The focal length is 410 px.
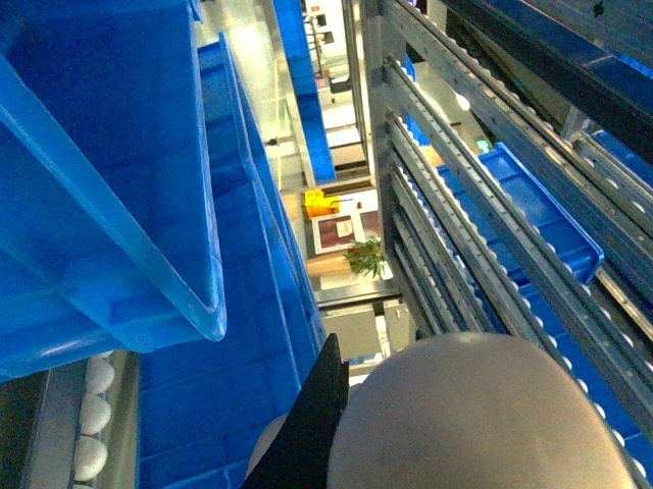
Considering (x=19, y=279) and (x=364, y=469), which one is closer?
(x=364, y=469)

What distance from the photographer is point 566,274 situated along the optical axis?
52.1cm

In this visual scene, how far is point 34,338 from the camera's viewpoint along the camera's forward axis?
0.148 metres

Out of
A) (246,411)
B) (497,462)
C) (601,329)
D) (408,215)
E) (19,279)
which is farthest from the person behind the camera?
(408,215)

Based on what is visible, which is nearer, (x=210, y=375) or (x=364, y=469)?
(x=364, y=469)

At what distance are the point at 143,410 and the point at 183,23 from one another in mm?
374

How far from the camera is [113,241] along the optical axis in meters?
0.123

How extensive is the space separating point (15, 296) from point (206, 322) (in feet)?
0.204

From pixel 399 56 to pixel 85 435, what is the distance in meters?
0.870

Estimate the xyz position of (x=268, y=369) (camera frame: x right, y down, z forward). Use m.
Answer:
(-0.067, 0.115, 0.402)

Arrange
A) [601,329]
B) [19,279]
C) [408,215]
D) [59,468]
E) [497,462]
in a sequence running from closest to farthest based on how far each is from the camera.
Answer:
[497,462]
[19,279]
[59,468]
[601,329]
[408,215]

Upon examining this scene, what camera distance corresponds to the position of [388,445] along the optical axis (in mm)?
63

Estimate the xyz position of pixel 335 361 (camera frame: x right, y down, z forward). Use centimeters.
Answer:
(0.0, 2.5, 9.5)

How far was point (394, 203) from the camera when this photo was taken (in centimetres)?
121.5

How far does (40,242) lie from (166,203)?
10.9 centimetres

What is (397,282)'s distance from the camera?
1358 millimetres

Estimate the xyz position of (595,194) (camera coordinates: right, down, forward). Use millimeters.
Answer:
(251, -56, 400)

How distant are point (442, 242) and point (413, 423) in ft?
3.048

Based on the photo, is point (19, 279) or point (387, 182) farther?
point (387, 182)

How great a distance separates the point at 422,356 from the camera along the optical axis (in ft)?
0.241

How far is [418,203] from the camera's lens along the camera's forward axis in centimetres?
104.4

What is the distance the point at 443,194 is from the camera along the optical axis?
851mm
